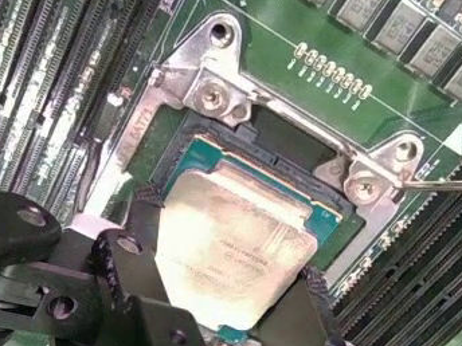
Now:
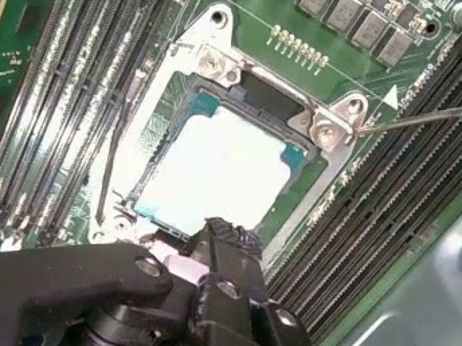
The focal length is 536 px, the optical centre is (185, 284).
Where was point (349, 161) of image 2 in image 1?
[394, 220]
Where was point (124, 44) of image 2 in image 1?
[90, 68]
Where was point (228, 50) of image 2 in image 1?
[235, 77]
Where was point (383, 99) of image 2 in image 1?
[444, 142]
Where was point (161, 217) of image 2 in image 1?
hidden
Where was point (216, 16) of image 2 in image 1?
[218, 30]
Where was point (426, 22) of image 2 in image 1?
out of view
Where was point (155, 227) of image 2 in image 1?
hidden
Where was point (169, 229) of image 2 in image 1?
hidden
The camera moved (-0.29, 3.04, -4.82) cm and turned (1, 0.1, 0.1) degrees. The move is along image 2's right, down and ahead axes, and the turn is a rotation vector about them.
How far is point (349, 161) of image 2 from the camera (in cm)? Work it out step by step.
Match in image 1: (394, 220)
Lens distortion: small
Without the rotation = (394, 220) rotated by (-1, -0.1, -0.1) degrees = (392, 229)
Shift in y = 229 - 161 = 68 px
Pixels from centre = 229 - 284 = -55 px
Depth = (focal length * move down - pixels from centre * move ahead) / shift = (536 * 3.04 - (-55) * (-4.82)) / 68 = (1629.44 - 265.1) / 68 = 1364.34 / 68 = 20.1 cm
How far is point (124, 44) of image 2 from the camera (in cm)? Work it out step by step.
Match in image 1: (90, 68)
Lens distortion: small
Without the rotation = (90, 68) rotated by (-1, -0.1, -0.1) degrees = (89, 79)
Shift in x = 89 - 124 = -35 px
Pixels from centre = 89 - 185 = -96 px
Depth = (focal length * move right - pixels from centre * move ahead) / shift = (536 * (-0.29) - (-96) * (-4.82)) / (-35) = (-155.44 - 462.72) / (-35) = -618.16 / (-35) = 17.7 cm
